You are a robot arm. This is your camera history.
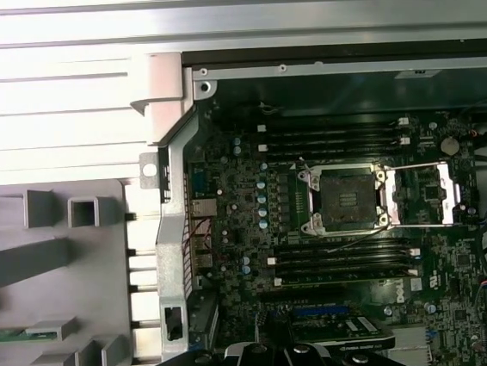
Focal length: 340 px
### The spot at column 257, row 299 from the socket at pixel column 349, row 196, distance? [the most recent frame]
5.7 inches

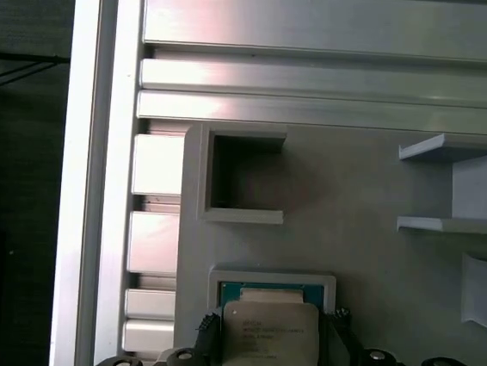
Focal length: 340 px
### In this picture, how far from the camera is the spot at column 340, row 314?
6.0 inches

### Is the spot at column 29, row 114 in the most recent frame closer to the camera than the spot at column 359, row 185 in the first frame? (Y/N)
N

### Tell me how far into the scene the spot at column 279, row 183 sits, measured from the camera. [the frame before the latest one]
14.0 inches

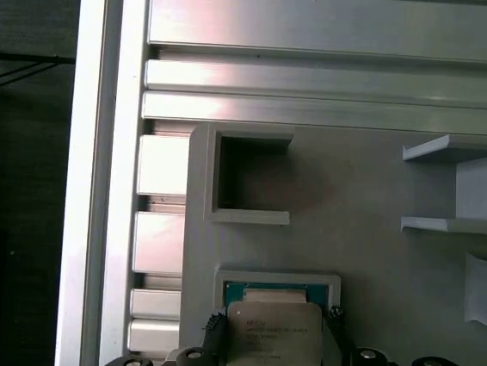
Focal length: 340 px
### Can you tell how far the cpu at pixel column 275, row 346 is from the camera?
5.9 inches

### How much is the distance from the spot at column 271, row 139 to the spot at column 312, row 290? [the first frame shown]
6.5 inches

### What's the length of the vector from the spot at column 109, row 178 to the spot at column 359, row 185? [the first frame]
10.7 inches

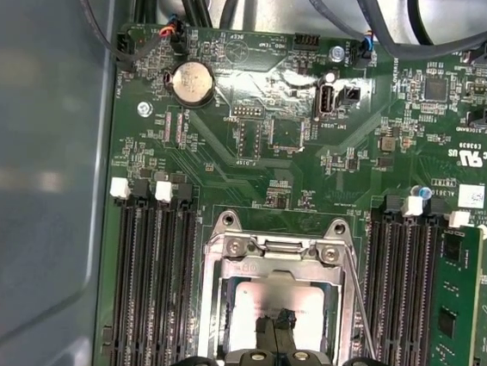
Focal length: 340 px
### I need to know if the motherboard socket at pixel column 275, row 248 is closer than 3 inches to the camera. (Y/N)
N

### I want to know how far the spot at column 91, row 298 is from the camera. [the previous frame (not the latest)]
7.0 inches

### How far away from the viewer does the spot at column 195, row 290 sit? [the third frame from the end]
6.5 inches

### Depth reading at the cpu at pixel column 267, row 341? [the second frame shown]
5.8 inches

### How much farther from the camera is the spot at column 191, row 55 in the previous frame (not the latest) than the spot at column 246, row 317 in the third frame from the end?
1.4 inches

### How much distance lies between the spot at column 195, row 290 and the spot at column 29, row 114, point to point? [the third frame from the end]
43.6 inches

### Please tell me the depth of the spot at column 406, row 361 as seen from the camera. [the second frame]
6.4 inches

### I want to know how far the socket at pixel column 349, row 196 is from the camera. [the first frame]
14.1 inches

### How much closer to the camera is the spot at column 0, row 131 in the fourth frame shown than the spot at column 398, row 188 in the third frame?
2.5 inches

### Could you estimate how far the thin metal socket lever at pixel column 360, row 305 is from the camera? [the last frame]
6.6 inches

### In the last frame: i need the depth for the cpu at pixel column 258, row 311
6.4 inches

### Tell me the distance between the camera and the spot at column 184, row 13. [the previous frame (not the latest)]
7.2 inches

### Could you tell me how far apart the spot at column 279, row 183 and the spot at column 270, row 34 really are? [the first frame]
6.8 inches

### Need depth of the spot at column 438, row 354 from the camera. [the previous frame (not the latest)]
6.4 inches

